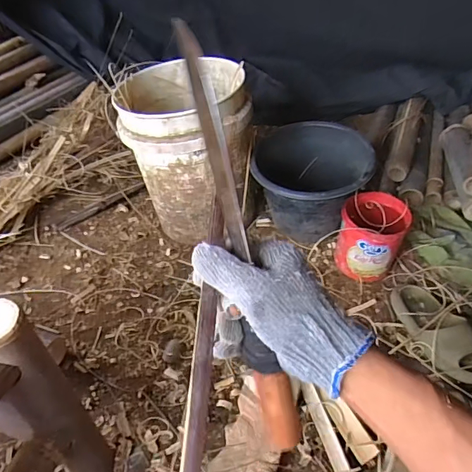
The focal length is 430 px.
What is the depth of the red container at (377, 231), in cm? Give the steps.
Edges: (371, 191), (371, 282)
True span across the line of sight ≈ 20.5 cm
Span in pixels = 282 - 191 = 91 px
Distance = focal length × true span / span in pixels = 430 × 20.5 / 91 = 96.9 cm
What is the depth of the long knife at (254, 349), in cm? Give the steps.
Edges: (173, 19), (287, 450)
True span across the line of sight ≈ 34.6 cm
Span in pixels = √((287 - 173)² + (450 - 19)²) = 446 px
Distance = focal length × true span / span in pixels = 430 × 34.6 / 446 = 33.4 cm
